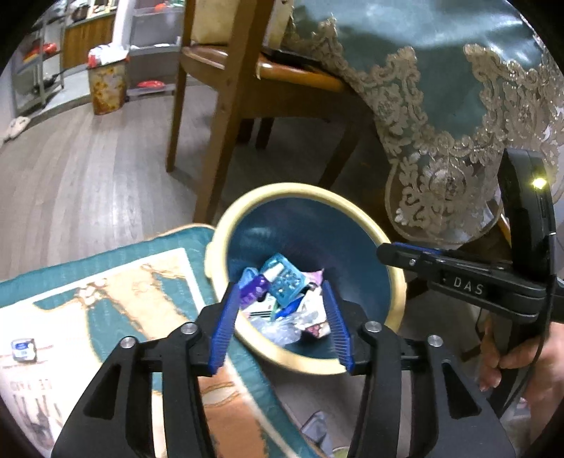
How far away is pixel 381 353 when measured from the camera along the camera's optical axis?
60 mm

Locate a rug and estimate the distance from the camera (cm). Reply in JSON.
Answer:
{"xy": [106, 282], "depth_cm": 17.6}

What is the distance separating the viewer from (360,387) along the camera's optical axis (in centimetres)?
39.2

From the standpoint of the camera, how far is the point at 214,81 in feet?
0.825

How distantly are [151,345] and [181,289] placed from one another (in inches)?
5.82

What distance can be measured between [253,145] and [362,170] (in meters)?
0.550

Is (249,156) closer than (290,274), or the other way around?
(290,274)

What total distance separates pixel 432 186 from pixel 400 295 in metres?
0.155

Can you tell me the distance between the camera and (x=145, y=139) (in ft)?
2.202

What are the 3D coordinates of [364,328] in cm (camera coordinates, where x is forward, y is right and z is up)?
(7.4, 3.1, -3.7)

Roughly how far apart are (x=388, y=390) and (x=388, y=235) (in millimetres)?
341

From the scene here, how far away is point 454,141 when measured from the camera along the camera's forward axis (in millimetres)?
192

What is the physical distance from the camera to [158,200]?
0.534m

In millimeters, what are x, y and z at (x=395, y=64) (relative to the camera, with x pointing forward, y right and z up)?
(196, 151, 226)

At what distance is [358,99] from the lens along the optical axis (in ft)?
1.077

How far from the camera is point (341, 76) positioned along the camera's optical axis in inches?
11.45

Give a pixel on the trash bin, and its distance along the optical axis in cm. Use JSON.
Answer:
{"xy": [397, 278], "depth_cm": 26.9}

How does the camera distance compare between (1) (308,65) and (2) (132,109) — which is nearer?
(1) (308,65)

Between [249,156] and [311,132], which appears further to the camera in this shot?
[311,132]
